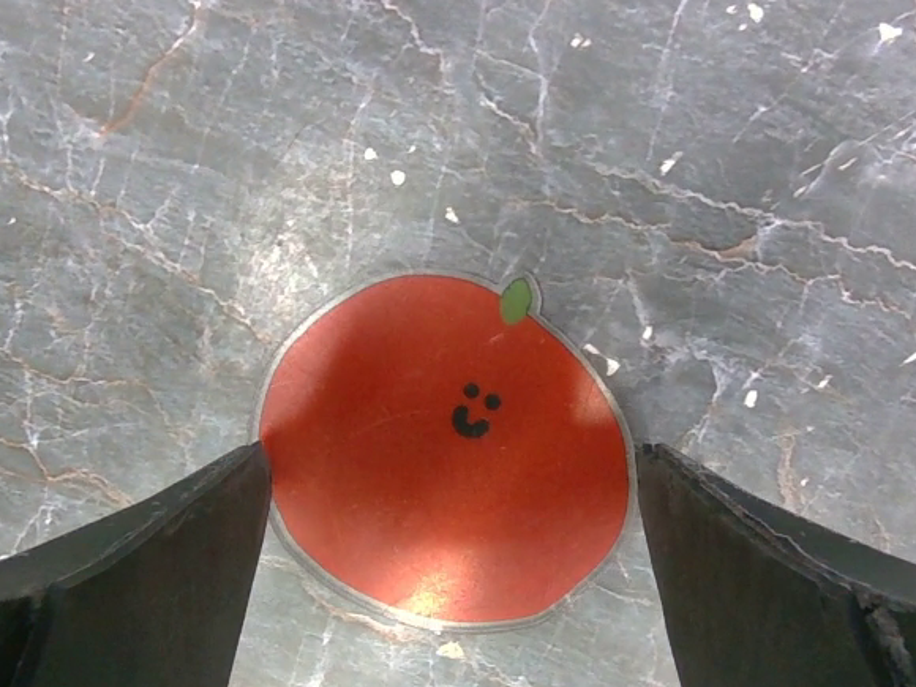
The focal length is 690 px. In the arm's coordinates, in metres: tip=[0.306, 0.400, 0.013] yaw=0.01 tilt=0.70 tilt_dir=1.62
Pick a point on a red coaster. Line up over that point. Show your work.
Red coaster: at (444, 438)
Spot straight below the gripper: (450, 457)
Offset right in the image ~ -0.001 m
Offset up in the image ~ 0.005 m
Image right, in the arm's axes = (cos(yaw), sin(yaw)) = (cos(0.01), sin(0.01)) = (1.000, 0.010)
Image up, in the arm's axes = (-sin(yaw), cos(yaw)) = (-0.010, 1.000)
Move = offset right * image right + offset up * image up = -0.001 * (1.000, 0.010) + 0.005 * (-0.010, 1.000) = (-0.001, 0.005) m
Target = tip + move = (0.306, 0.400) + (-0.001, 0.005) = (0.305, 0.405) m
Distance to move = sqrt((-0.001)**2 + 0.005**2) = 0.005 m
Lined up already (within 0.02 m)? 0.005 < 0.02, so yes
